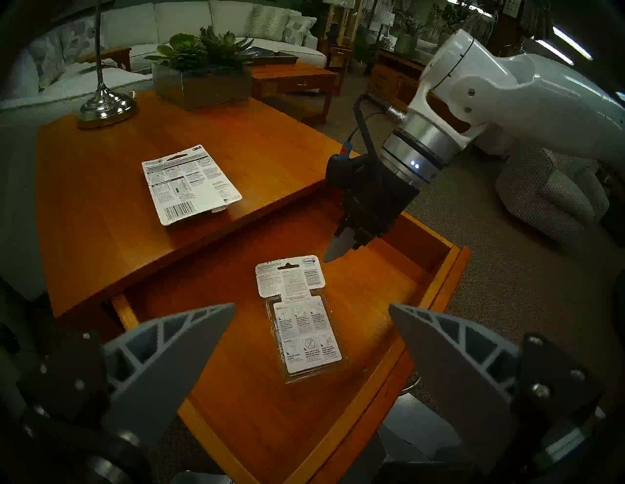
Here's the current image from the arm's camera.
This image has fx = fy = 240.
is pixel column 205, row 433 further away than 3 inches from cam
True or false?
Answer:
True
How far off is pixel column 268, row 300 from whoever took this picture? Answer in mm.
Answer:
350 millimeters
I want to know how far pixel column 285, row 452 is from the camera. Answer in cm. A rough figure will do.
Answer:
23 centimeters
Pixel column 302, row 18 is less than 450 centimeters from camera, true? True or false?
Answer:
True
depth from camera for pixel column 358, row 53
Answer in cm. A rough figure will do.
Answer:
387 centimeters
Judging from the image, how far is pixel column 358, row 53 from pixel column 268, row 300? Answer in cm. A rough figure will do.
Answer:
506 centimeters
